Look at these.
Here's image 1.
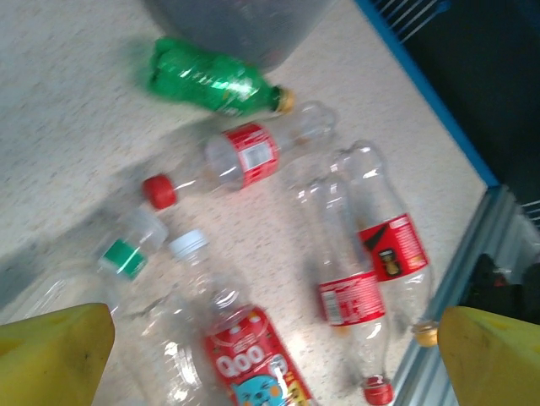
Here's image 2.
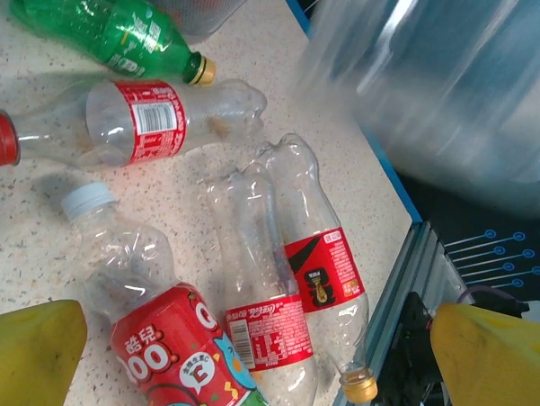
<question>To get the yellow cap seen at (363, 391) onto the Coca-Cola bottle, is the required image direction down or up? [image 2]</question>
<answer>Up</answer>
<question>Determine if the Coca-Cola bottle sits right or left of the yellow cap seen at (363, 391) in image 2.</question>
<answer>Left</answer>
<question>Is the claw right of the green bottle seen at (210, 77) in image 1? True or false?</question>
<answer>True</answer>
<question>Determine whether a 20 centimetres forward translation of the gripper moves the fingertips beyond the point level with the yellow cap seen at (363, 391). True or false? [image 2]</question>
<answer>True</answer>
